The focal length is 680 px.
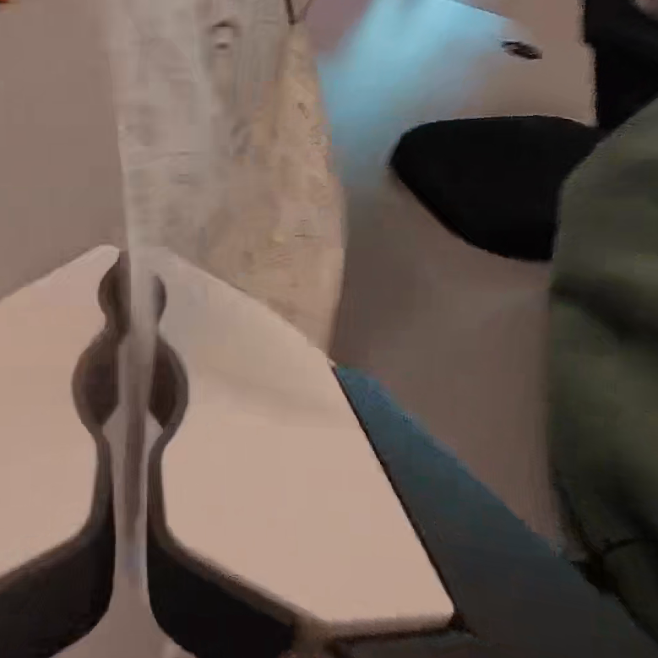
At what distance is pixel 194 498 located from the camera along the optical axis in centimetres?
7.5

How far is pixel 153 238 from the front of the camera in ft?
0.33

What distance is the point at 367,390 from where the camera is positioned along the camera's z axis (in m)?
0.10

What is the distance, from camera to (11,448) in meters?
0.07

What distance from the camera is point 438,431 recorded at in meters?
0.33

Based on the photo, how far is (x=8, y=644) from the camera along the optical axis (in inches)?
2.47
